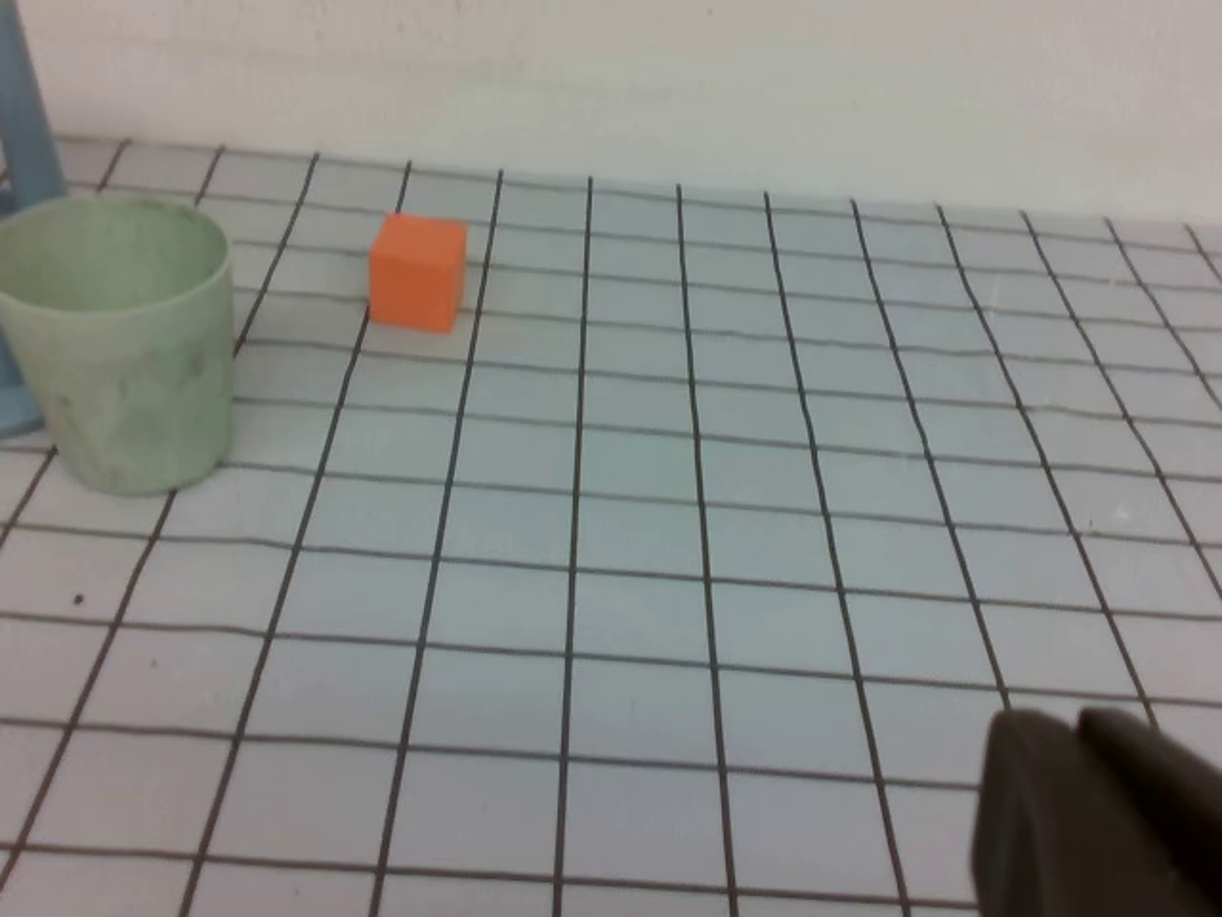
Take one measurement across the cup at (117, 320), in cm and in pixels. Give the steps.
Physical size: about 10.6 cm
Endpoints: (117, 195), (117, 493)
Size in the image = 493 - 195 = 298 px
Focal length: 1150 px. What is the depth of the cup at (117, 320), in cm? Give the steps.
Distance from the camera = focal length * physical size / size in the image = 1150 * 10.6 / 298 = 40.9 cm
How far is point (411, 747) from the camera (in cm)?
34.5
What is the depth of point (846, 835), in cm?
34.3
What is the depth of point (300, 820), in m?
0.322
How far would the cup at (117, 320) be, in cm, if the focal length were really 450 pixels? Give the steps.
Distance from the camera = focal length * physical size / size in the image = 450 * 10.6 / 298 = 16.0 cm
